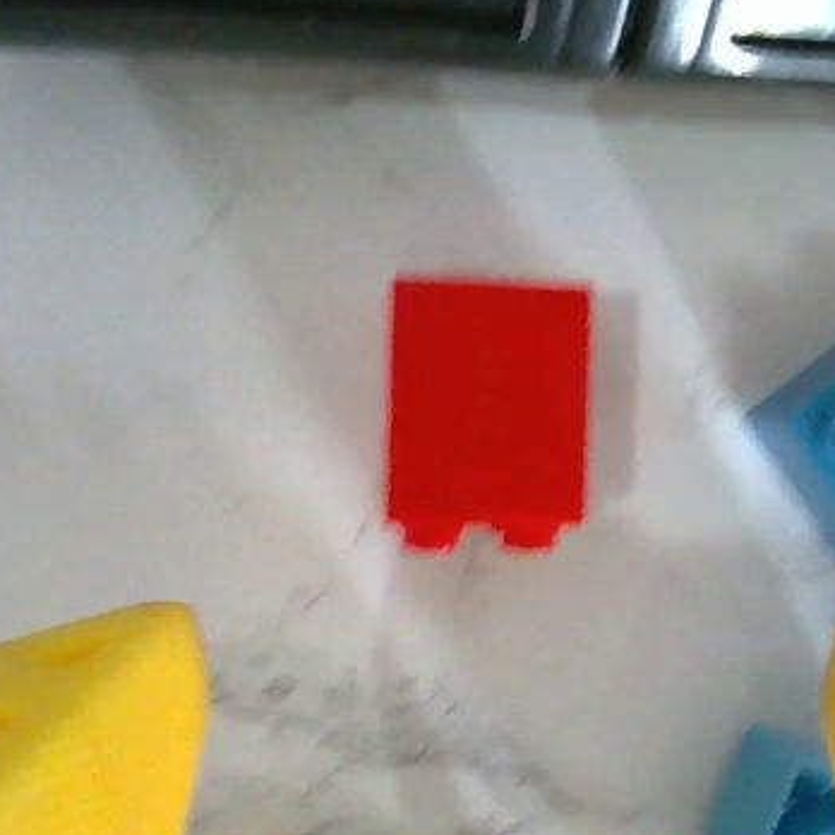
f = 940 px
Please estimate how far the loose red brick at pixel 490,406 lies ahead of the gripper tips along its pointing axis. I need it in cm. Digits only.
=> 5.5
